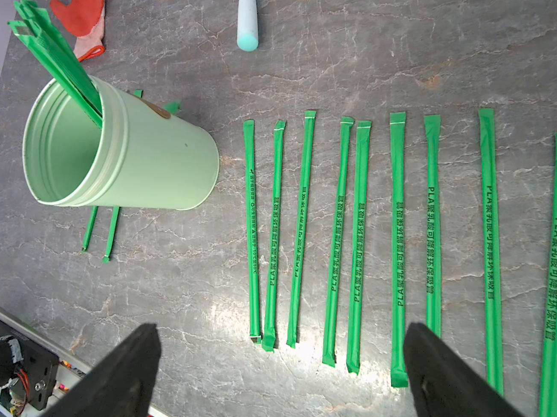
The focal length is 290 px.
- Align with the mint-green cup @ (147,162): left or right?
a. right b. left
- b. left
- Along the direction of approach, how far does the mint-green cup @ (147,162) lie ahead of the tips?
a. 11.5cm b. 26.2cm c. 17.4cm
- c. 17.4cm
